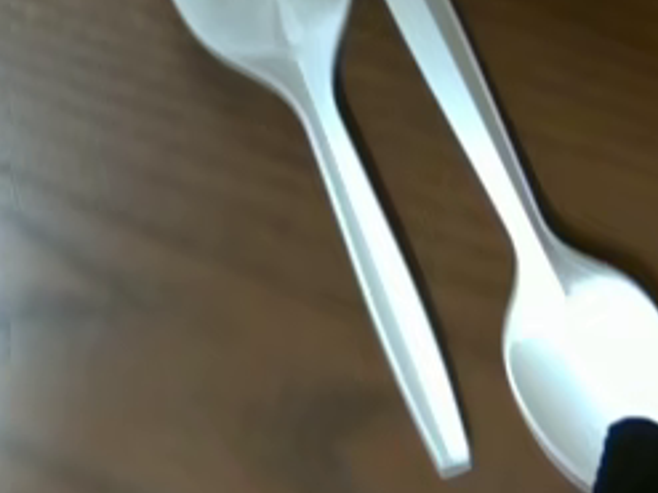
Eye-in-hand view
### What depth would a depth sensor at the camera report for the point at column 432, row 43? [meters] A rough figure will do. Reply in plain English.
The distance between the camera and the point at column 432, row 43 comes out to 0.18 m.

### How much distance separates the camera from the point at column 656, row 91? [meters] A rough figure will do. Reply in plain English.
Judging by eye, the point at column 656, row 91 is 0.20 m from the camera.

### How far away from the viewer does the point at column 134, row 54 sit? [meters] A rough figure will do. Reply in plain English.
From the viewpoint of this photo, the point at column 134, row 54 is 0.17 m away.

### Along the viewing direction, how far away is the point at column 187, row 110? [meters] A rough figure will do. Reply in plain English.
The distance between the camera and the point at column 187, row 110 comes out to 0.18 m.

